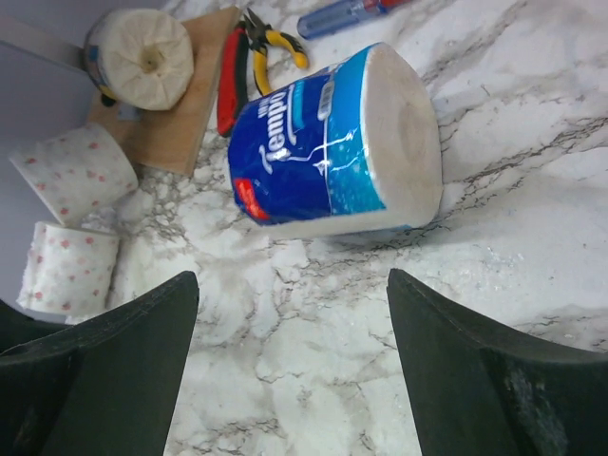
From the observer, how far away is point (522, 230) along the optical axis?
0.731 ft

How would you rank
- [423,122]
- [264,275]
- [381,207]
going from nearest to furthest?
[381,207], [423,122], [264,275]

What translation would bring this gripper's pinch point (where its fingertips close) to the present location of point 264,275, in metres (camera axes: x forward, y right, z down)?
(0.208, -0.034, 0.024)

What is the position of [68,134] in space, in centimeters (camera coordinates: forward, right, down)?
(50.1, -32.2, -13.0)

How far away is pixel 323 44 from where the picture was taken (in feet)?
1.197

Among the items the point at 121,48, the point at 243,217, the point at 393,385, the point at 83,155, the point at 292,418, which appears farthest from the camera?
the point at 83,155

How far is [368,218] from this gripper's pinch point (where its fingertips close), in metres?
0.076

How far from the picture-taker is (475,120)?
25.4cm

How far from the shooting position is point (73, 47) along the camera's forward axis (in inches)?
19.78

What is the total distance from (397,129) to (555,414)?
17.3 cm

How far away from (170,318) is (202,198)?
1.146 ft

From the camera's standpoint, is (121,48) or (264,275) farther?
(121,48)

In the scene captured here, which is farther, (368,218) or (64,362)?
(368,218)

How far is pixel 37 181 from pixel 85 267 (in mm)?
125

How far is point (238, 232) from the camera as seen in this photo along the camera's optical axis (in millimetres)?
393

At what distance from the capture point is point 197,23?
1.701 ft

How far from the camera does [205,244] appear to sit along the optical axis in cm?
42.9

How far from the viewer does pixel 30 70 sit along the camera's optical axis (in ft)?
2.277

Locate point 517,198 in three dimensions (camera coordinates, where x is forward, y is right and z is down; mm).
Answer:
(228, 130, -20)

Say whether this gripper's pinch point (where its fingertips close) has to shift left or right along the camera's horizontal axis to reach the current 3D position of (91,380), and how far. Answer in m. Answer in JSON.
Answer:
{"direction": "left", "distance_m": 0.038}

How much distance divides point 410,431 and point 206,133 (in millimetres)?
395

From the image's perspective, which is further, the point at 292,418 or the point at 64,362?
the point at 292,418

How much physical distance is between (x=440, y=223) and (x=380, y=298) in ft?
0.227

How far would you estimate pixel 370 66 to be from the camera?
0.628ft

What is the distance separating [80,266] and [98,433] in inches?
19.71

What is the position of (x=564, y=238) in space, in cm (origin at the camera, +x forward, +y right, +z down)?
(20.8, 14.6, 0.5)

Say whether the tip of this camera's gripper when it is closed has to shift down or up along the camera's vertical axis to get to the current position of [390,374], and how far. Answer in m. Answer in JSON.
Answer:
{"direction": "down", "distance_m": 0.081}
